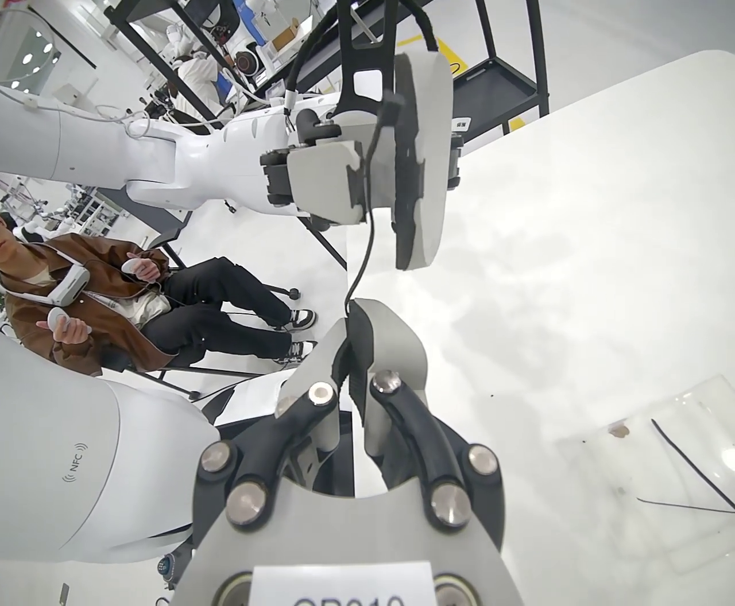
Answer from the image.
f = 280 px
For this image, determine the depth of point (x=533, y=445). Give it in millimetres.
231mm

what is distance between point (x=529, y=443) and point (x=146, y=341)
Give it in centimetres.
116.0cm

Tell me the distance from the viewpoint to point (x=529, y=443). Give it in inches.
9.2in

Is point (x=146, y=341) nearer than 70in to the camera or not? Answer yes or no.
yes

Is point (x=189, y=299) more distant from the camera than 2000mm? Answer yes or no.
no

